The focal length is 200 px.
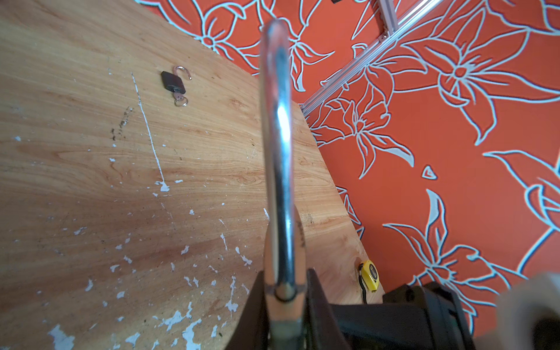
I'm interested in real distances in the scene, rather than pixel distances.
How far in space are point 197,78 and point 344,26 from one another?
47.7cm

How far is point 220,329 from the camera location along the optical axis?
0.707 feet

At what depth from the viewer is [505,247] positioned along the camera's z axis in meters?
0.480

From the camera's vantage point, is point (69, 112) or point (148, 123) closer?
point (69, 112)

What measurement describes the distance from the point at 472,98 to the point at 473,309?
1.712 feet

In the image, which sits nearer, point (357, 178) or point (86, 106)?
point (86, 106)

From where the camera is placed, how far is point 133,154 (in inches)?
9.28

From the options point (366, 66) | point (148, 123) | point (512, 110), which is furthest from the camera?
point (366, 66)

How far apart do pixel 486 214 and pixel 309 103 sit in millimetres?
655

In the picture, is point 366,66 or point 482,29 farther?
point 366,66

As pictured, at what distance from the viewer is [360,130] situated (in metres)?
0.724

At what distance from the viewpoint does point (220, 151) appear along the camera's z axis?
34.7cm

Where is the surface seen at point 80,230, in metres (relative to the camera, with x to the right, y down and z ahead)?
(-0.180, 0.052, 0.173)

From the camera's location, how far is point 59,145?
190 millimetres

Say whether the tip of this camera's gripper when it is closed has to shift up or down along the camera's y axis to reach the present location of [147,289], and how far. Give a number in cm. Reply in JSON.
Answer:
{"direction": "down", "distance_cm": 5.7}

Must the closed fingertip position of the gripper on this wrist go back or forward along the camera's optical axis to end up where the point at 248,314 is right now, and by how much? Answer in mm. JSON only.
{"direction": "back", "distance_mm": 29}

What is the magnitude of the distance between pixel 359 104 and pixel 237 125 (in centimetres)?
51.0

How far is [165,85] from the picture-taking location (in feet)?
1.042

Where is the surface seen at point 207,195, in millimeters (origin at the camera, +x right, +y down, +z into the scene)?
(-112, 37, 285)

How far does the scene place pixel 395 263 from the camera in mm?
621

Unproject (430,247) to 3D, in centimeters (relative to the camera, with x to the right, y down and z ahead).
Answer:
(42.4, 21.5, 57.1)

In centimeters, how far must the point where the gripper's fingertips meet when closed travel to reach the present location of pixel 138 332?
16.7

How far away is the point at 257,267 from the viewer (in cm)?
29.0

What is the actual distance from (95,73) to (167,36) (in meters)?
0.194

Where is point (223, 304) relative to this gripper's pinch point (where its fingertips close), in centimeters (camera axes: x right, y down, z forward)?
(-7.1, 9.9, 13.6)

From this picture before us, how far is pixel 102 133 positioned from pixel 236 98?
0.292 meters

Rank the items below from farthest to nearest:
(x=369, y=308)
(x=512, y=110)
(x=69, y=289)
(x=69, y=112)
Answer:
(x=512, y=110), (x=69, y=112), (x=69, y=289), (x=369, y=308)
